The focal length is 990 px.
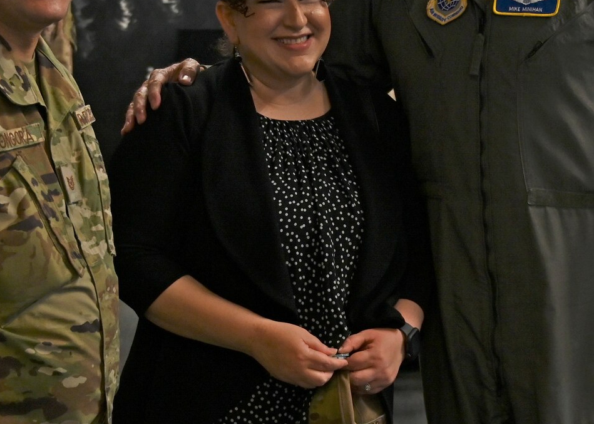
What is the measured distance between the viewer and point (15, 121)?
1.32 meters

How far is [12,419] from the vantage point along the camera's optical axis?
1.30m

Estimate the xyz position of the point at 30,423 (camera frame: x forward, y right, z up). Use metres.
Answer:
(1.31, -0.35, -0.28)

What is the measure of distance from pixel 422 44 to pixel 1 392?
95cm

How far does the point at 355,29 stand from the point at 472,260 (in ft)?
1.65

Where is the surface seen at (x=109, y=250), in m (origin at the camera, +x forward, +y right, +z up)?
(1.47, -0.28, -0.06)

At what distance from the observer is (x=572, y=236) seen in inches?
67.5

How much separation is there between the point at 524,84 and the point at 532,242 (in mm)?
267

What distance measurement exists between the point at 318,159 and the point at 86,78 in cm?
492

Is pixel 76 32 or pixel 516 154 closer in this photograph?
pixel 516 154

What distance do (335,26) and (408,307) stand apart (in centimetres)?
57

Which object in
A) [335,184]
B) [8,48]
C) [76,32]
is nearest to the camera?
[8,48]

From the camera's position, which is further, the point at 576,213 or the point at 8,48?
the point at 576,213

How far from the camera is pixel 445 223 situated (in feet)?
5.76

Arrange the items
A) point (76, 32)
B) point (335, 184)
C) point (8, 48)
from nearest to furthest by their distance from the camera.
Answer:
1. point (8, 48)
2. point (335, 184)
3. point (76, 32)

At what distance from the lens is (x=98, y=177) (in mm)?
1455

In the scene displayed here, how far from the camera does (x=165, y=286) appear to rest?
5.06ft

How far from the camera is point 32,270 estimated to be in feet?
4.21

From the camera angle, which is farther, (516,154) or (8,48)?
(516,154)

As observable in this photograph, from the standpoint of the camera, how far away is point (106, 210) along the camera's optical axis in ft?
4.82

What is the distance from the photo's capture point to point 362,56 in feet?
6.22

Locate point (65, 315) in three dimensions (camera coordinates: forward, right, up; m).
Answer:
(1.33, -0.31, -0.14)

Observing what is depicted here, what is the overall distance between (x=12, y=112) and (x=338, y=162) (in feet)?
1.85
